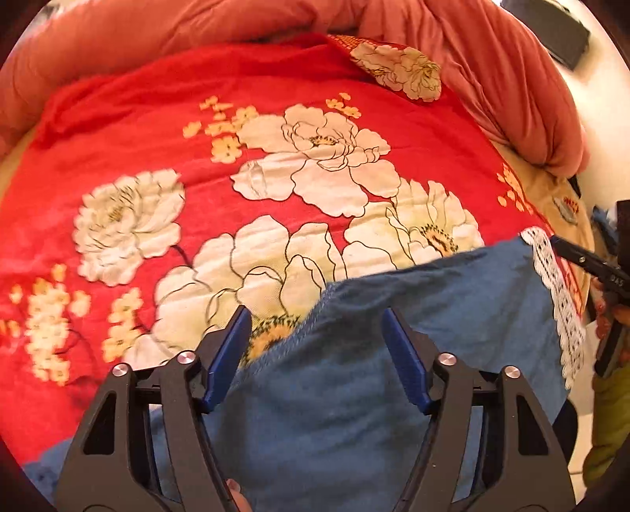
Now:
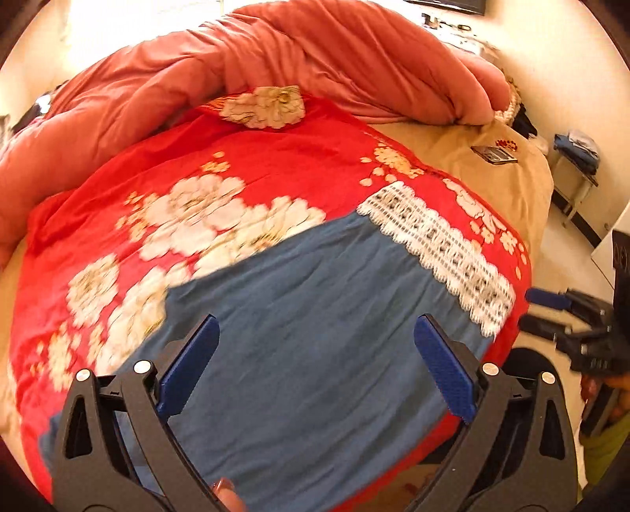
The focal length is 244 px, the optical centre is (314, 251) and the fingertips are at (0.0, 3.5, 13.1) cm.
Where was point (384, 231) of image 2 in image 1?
[536, 269]
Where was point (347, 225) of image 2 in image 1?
[522, 252]
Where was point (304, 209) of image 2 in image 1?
[460, 208]
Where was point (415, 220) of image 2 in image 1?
[553, 269]
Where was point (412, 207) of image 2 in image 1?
[552, 255]
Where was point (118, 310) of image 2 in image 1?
[182, 274]
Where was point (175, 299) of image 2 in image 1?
[336, 293]
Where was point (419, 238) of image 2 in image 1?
[556, 289]
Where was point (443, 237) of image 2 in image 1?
[565, 293]
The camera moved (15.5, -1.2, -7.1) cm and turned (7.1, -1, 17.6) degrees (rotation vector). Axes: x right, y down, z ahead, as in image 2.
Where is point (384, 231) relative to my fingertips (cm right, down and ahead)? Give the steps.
Match in image 1: (536, 269)
Lens distortion: too large to triangulate
Depth ≈ 24.7 cm
Right of the camera ≈ 7.3 cm
Down from the camera ≈ -2.2 cm
From the fingertips = (right, down, depth) - fingertips = (7.3, -2.2, 24.7) - (0.0, 3.5, 13.1) = (7.3, -5.7, 11.6) cm
Between the fingers? no
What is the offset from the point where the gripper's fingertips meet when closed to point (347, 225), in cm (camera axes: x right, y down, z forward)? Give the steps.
Match in image 1: (522, 252)
Lens distortion: too large to triangulate
Depth ≈ 25.6 cm
Right of the camera = (x - centre x) * depth / focal length = (347 - 314) * 25.6 / 244 = 3.5 cm
Down from the camera = (y - centre y) * depth / focal length = (225 - 251) * 25.6 / 244 = -2.7 cm
From the fingertips = (right, down, depth) - fingertips = (3.5, -2.7, 25.6) - (0.0, 3.5, 13.1) = (3.5, -6.2, 12.5) cm
Between the fingers? no
